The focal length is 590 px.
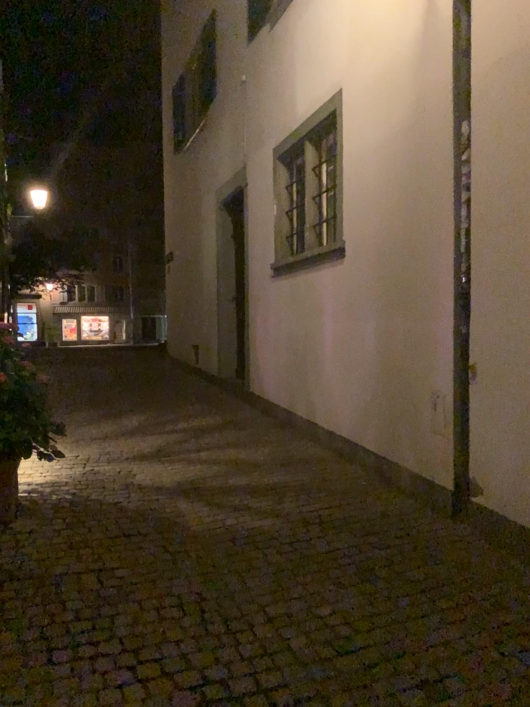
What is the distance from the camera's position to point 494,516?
3381 millimetres

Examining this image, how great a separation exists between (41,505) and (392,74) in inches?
154

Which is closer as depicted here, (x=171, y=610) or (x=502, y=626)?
(x=502, y=626)

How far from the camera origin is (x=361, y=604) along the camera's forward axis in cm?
276

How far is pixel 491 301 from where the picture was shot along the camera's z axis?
340 centimetres

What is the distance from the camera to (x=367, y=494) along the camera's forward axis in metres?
4.20

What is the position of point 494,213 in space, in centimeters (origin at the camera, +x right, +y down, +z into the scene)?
(130, -75, 332)

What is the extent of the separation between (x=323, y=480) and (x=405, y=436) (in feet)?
2.44

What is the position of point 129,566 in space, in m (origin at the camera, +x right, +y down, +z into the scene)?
(-0.72, 1.18, 3.16)

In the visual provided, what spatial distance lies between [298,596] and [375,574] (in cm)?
45

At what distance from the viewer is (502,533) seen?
3291 mm

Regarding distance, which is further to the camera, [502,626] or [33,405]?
[33,405]

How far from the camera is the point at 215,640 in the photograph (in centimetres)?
250

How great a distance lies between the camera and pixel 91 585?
9.63 ft

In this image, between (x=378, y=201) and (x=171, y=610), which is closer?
(x=171, y=610)

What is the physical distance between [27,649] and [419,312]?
3017 mm

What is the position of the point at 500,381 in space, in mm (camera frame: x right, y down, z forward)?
(1333, 200, 3330)

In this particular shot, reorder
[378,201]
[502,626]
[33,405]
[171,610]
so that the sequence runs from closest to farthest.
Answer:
[502,626], [171,610], [33,405], [378,201]

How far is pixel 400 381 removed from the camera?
4340 millimetres

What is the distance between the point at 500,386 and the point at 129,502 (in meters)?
2.55

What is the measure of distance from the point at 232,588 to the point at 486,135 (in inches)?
111

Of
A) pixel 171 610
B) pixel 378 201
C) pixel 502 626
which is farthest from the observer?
pixel 378 201

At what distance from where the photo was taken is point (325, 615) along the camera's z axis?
2.68 m
